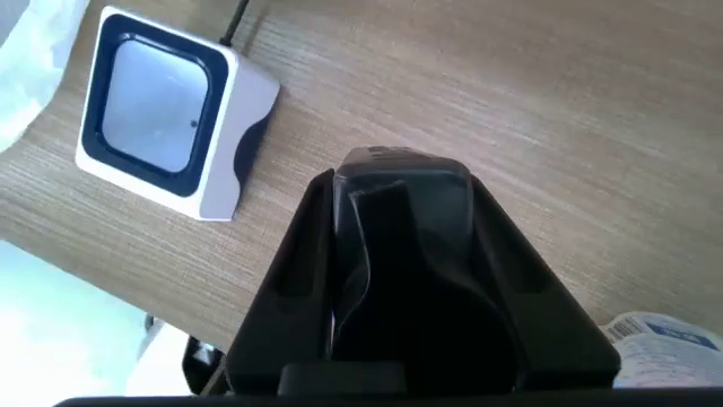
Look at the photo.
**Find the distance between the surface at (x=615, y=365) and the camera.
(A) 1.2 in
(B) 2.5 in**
B

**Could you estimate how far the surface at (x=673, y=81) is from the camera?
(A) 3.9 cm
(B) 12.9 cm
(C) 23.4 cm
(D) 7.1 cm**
C

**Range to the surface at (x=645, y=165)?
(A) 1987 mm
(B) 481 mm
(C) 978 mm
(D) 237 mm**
D

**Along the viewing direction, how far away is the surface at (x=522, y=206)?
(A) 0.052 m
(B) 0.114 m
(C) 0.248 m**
C

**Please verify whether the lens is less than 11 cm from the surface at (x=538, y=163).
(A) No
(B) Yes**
A

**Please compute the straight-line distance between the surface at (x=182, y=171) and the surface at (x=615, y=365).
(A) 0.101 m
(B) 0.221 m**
B

